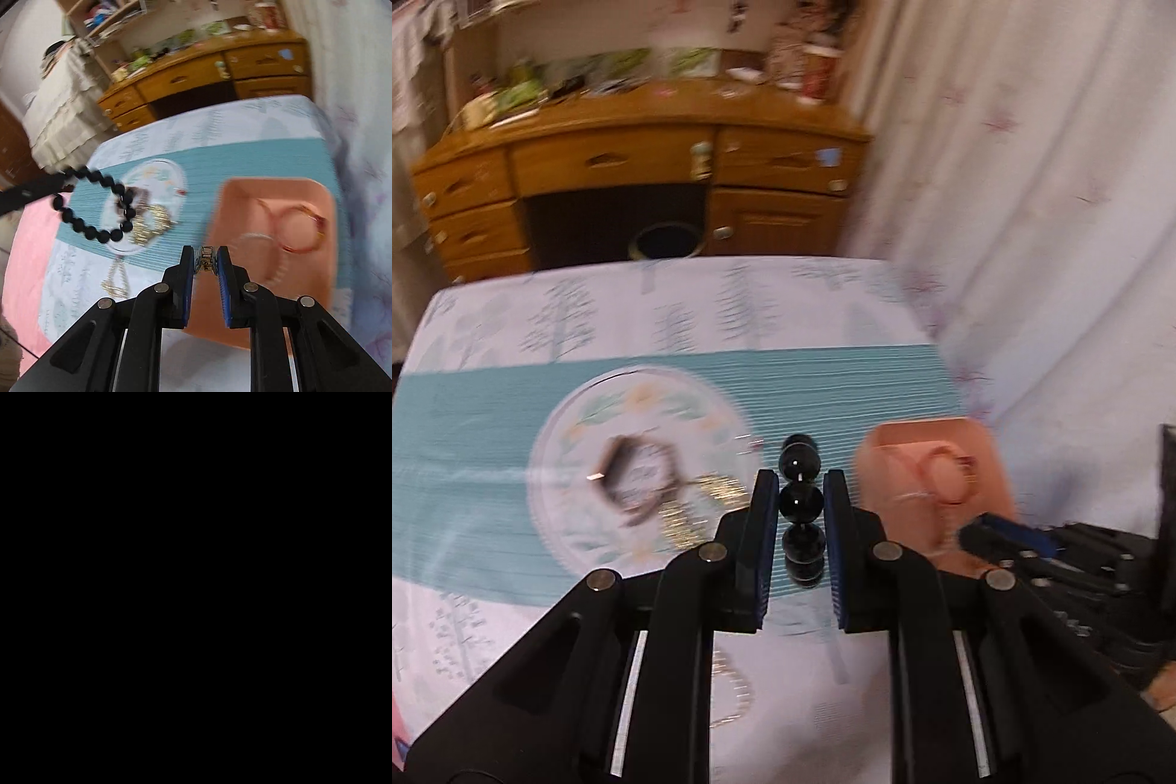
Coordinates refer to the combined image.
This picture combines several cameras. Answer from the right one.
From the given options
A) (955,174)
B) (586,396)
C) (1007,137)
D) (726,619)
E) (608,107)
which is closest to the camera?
(726,619)

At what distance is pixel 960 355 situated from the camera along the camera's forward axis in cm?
56.0

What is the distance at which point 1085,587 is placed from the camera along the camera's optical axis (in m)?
0.112

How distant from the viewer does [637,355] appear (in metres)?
0.346

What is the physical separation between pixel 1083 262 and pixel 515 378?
64.9cm

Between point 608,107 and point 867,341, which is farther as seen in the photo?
point 608,107

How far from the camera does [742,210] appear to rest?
82.9 cm

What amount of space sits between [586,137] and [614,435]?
705mm

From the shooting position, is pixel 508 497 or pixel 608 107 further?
pixel 608 107

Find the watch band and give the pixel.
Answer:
(637,476)

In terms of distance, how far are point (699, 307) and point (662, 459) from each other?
178 mm

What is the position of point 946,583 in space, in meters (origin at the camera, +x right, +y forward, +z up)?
(0.036, 0.071, -0.044)

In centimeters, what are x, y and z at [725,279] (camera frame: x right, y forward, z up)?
(-7.0, 42.3, 13.3)

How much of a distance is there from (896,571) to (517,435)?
33.8cm

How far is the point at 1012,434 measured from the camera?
42.9cm

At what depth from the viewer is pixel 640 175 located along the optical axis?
694 mm

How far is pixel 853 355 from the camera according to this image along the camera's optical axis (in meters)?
0.395

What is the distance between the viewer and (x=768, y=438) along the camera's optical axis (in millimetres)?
324
